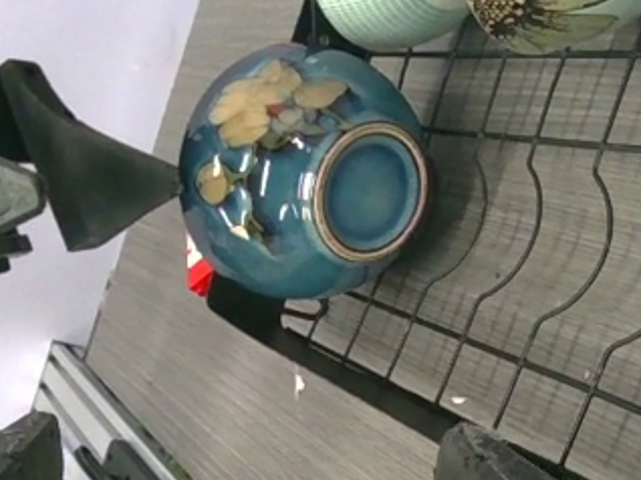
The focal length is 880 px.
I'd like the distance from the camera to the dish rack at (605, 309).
approx. 34.6 cm
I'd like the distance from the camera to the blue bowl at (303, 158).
approx. 36.0 cm
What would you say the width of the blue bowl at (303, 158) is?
approx. 10.9 cm
